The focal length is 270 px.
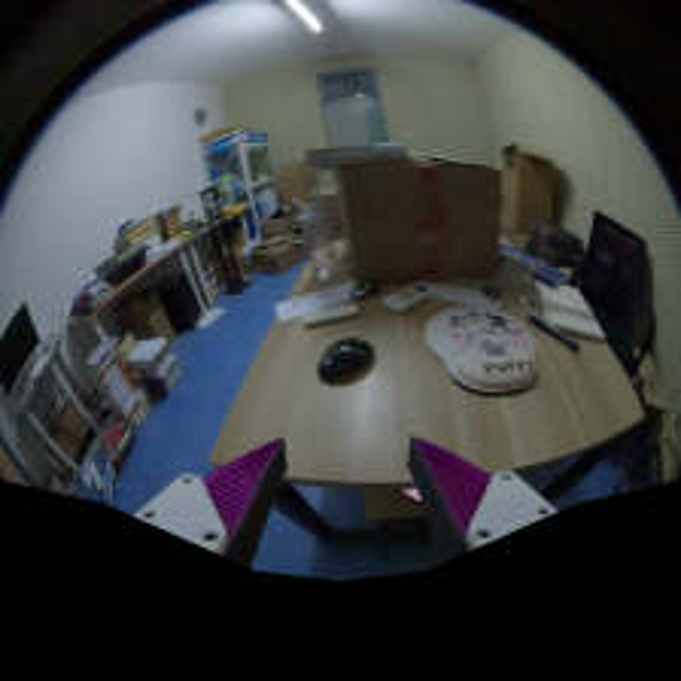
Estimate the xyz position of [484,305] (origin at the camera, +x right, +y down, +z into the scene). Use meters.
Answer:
(0.331, -0.079, 0.546)

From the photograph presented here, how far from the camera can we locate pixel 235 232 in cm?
284.9

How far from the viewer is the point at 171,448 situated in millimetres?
1155

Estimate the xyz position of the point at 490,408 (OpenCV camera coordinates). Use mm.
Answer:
(217, 100, 332)

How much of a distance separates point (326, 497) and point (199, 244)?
274.8cm

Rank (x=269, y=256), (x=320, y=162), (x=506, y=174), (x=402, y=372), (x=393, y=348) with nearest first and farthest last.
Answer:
(x=402, y=372) < (x=393, y=348) < (x=320, y=162) < (x=506, y=174) < (x=269, y=256)

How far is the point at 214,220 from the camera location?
235.6cm

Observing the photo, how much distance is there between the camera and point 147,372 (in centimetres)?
141.7

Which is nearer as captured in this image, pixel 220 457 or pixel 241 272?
pixel 220 457

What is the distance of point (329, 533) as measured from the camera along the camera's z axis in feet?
2.52

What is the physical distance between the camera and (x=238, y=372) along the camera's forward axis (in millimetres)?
1606

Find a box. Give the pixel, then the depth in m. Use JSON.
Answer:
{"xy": [411, 220], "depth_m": 0.570}

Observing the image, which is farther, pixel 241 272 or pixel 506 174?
pixel 241 272

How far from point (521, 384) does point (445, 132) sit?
13.103 ft

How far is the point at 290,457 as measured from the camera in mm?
326

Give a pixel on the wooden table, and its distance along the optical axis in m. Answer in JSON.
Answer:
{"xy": [381, 411], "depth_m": 0.368}

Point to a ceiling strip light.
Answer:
(305, 16)

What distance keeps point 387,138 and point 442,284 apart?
353.5 cm

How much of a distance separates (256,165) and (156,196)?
4.961 feet

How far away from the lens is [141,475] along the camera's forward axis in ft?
3.25

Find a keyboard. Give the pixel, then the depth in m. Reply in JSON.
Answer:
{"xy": [332, 314], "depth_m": 0.575}
